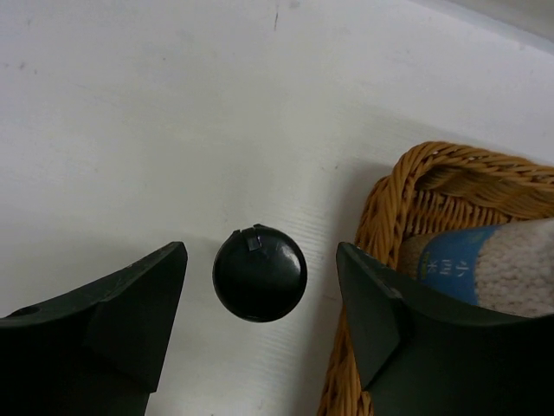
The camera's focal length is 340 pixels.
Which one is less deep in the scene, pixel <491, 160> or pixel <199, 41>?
pixel <491, 160>
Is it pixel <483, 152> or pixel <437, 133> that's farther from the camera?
pixel <437, 133>
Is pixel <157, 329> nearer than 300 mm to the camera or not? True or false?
true
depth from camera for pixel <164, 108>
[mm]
about 256 mm
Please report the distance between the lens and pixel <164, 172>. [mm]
about 249 mm
